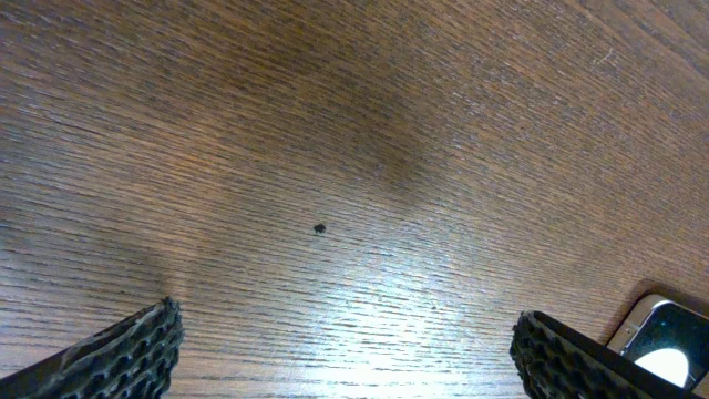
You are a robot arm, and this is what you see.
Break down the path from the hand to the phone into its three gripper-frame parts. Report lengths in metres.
right by 0.14 / down by 0.06 / forward by 0.05
